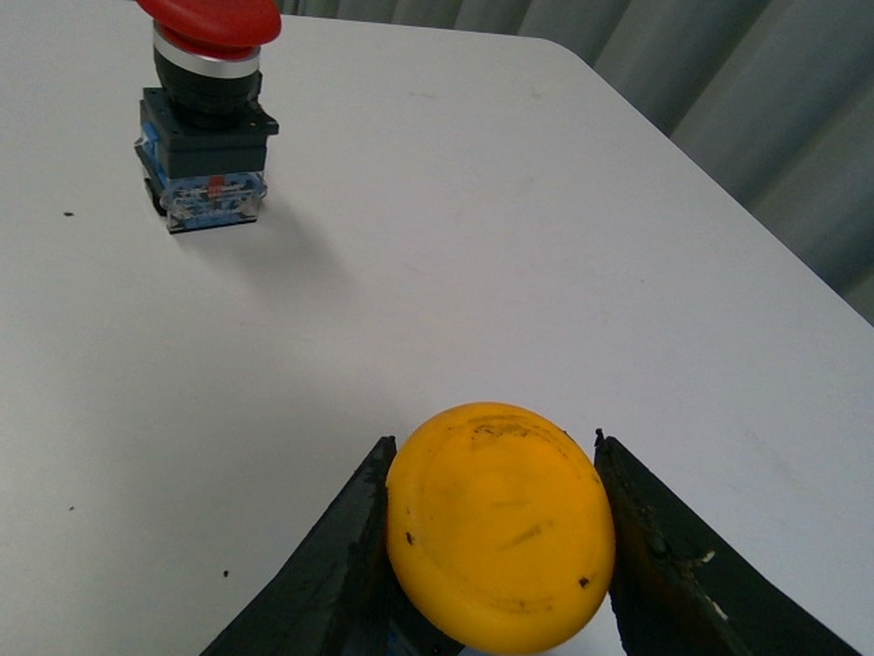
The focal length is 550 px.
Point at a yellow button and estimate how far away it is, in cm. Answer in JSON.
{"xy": [499, 525], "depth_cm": 7.6}
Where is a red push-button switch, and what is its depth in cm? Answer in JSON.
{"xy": [206, 115], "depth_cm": 16.7}
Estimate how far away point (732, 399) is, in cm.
25.6
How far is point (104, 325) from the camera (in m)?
0.163
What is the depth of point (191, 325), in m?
0.174
